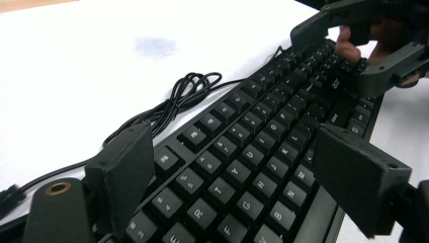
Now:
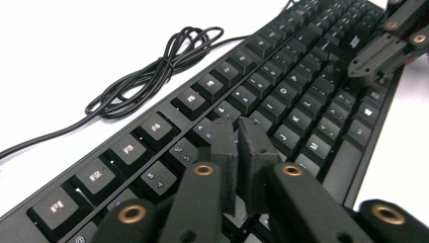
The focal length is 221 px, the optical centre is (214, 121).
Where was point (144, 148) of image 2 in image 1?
[155, 176]
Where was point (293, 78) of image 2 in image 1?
[282, 116]
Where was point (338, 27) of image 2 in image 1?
[320, 72]
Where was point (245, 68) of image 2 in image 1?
[240, 108]
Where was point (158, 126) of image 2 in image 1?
[166, 157]
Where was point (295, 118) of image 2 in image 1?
[284, 151]
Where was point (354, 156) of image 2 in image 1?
hidden
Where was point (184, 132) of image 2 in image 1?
[188, 163]
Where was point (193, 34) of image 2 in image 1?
[196, 79]
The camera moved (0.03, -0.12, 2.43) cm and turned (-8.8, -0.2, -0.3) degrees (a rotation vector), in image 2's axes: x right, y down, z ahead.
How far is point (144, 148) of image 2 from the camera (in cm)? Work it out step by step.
In image 1: (155, 176)
Lens distortion: small
Corrected for the turn = (155, 176) rotated by (8.8, 0.2, 0.3) degrees = (157, 141)
Parallax in x = 157 − 144 = 13 px
Pixels from centre = 157 − 214 = -57 px
Depth = (focal length × move right − pixels from centre × move ahead) / parallax = (221 × 0.03 − (-57) × 2.43) / 13 = (6.63 − (-138.51)) / 13 = 145.14 / 13 = 11.2 cm
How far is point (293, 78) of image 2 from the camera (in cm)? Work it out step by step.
In image 1: (282, 116)
Lens distortion: small
Corrected for the turn = (282, 116) rotated by (8.8, 0.2, 0.3) degrees = (284, 82)
Parallax in x = 284 − 293 = -9 px, too small to triangulate
Depth ≈ 16.9 cm
